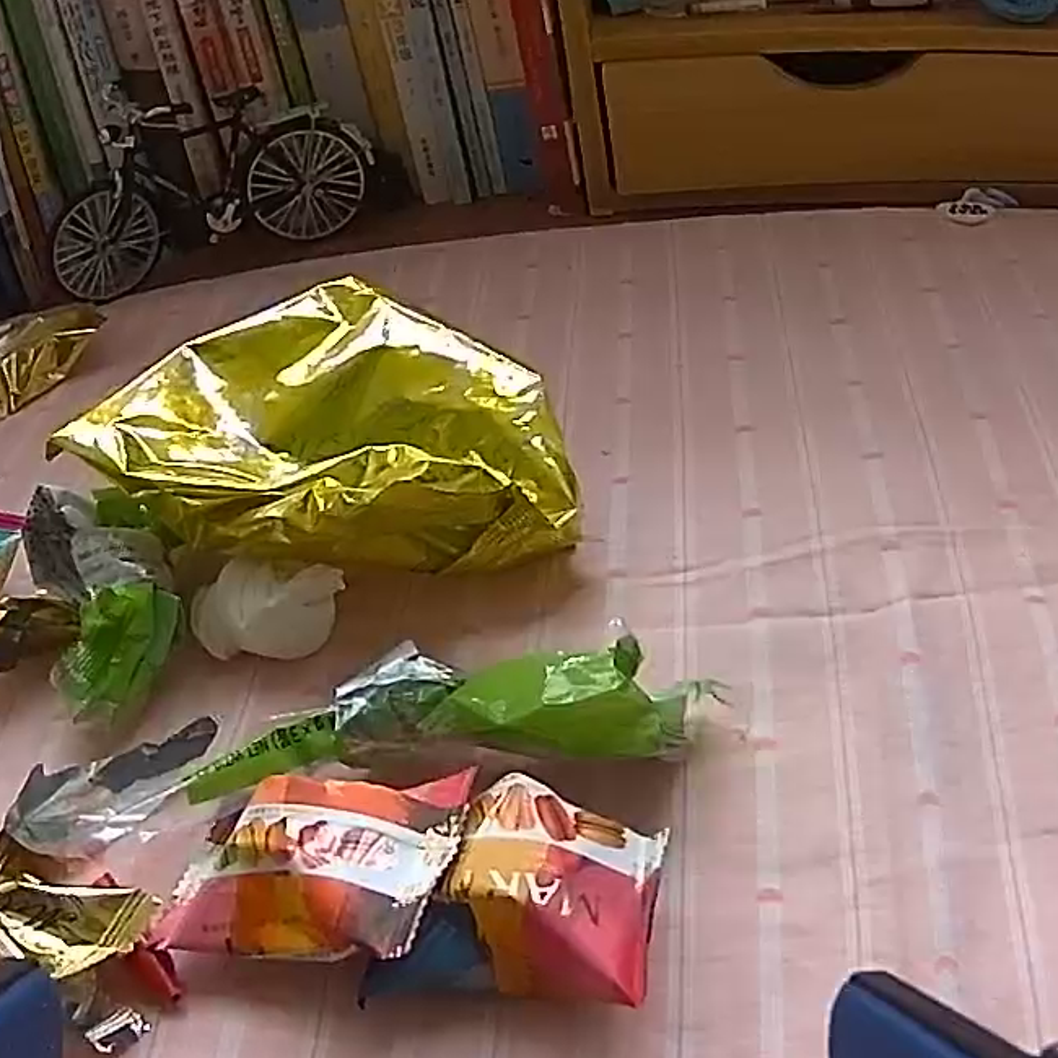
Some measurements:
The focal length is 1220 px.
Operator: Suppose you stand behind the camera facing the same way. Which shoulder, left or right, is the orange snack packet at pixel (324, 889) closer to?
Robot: left
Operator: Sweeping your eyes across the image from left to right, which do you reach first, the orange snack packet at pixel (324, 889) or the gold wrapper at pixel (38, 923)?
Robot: the gold wrapper
